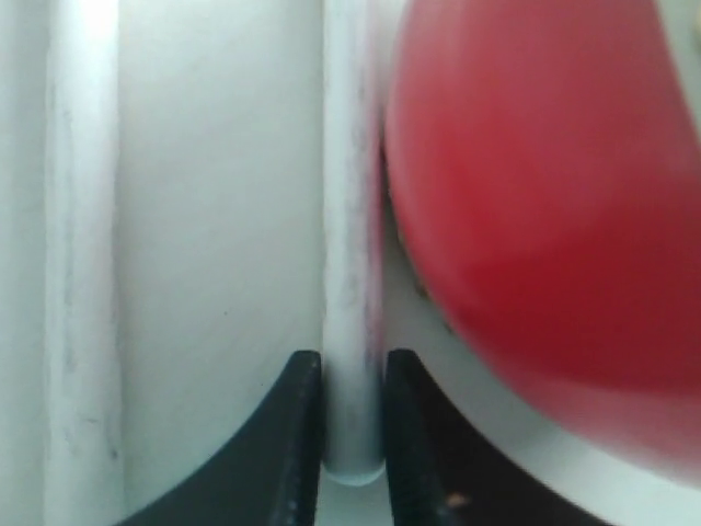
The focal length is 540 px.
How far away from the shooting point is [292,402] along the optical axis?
0.092 m

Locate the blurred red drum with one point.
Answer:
[548, 219]

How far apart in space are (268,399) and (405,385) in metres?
0.025

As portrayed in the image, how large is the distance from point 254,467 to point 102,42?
0.107 m

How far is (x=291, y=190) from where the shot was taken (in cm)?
13.6

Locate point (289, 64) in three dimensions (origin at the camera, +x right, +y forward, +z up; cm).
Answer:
(-1.5, 14.0, 4.6)

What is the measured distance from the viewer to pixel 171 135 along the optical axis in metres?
0.131

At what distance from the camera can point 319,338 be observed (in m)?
0.132

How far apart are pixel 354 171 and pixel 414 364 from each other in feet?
0.145

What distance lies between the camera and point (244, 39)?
0.139 metres

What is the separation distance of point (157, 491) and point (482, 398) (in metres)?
0.080

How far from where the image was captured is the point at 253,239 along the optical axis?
0.132 m

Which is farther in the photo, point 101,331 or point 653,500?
point 653,500

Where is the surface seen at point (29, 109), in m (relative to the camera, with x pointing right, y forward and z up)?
(-0.074, 0.126, 0.031)

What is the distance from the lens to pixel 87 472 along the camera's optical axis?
0.114 meters

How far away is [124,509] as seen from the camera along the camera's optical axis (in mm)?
118

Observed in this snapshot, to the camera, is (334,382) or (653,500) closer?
(334,382)
